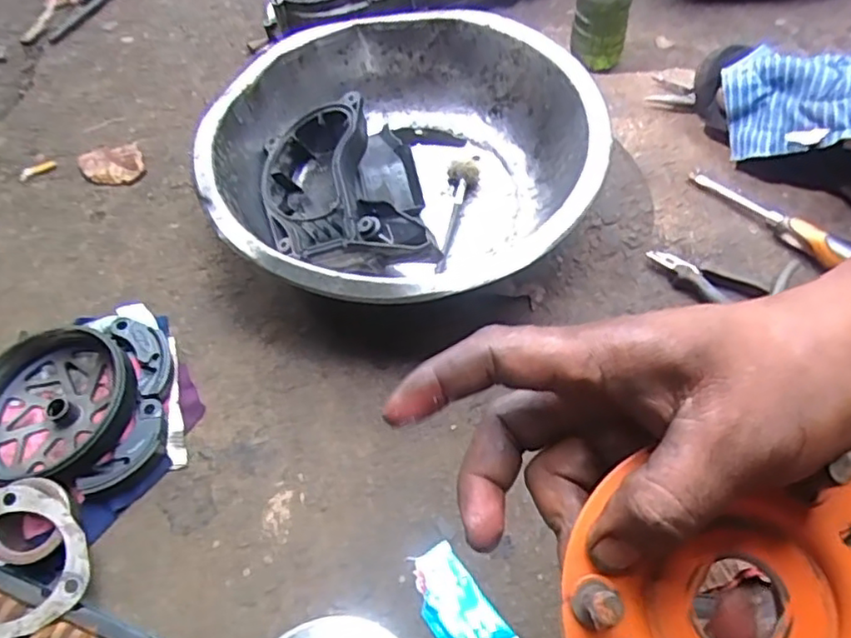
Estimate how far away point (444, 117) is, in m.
0.539
